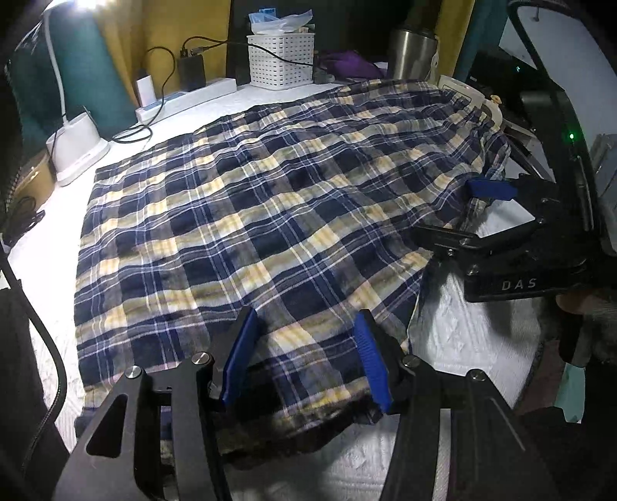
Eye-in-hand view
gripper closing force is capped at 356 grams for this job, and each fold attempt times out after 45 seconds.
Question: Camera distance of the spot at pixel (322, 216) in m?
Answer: 0.152

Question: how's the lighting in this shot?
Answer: it's uneven, with a bright light at the top left and darker areas around the edges.

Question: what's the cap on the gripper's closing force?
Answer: it's capped at 356 grams.

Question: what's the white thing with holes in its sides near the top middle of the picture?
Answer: it's a small white basket with something like tissue or plastic sticking out of the top.

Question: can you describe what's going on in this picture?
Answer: a piece of checked fabric is spread over a white-covered table, with black grippers that have blue pads reaching in from the bottom and the right. behind it are some everyday things like a power strip with cables, a woven-look basket and a metal mug. curtains in yellow and teal hang at the back.

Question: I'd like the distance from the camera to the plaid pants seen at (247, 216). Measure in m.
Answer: 0.152

